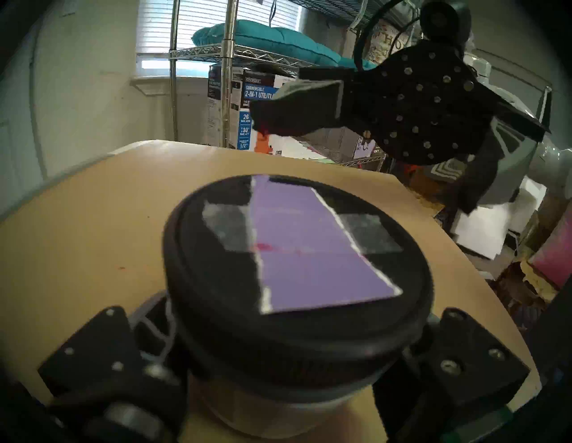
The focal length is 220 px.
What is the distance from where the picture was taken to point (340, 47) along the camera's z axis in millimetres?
1334

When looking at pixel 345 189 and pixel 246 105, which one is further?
pixel 246 105

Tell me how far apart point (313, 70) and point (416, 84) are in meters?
0.067

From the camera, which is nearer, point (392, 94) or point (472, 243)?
point (392, 94)

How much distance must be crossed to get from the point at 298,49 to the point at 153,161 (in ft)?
2.089

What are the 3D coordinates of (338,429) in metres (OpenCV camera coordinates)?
(0.023, 0.090, 0.078)

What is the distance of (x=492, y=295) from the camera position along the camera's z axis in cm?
16.2

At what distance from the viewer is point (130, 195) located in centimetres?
20.8

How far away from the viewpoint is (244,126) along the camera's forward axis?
64.8cm

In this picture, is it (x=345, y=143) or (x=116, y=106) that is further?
(x=345, y=143)

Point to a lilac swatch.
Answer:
(308, 247)

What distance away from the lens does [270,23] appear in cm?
97.7

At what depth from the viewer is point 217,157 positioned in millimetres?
343

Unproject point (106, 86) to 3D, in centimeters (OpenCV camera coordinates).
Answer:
(-65.4, -49.3, 64.9)

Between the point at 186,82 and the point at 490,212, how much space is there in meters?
2.267

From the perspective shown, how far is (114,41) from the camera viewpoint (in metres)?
0.579

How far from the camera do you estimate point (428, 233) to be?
0.240m

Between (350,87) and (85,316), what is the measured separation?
8.61 inches
